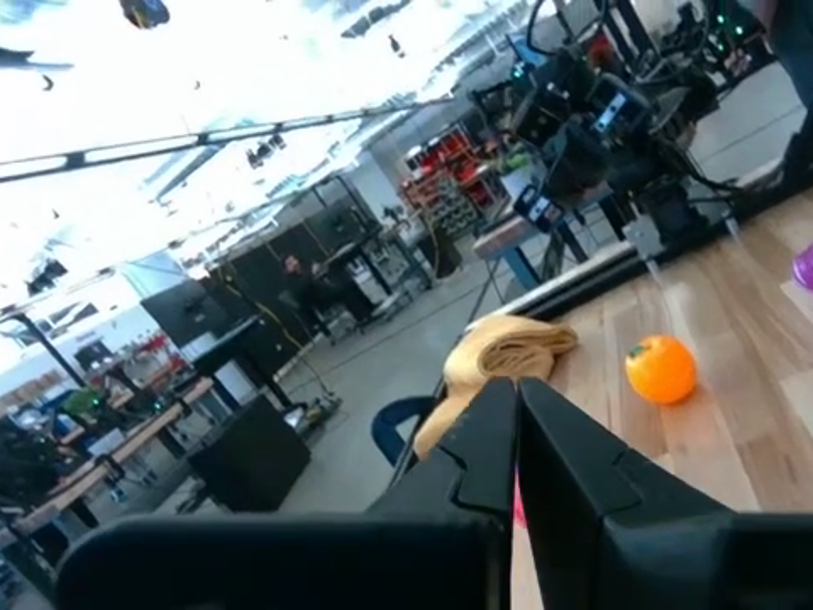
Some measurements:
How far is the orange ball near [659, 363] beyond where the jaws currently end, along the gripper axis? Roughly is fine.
About 29 cm
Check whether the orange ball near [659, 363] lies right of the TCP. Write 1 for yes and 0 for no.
1
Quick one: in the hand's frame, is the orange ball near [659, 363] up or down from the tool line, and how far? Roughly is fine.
13 cm down
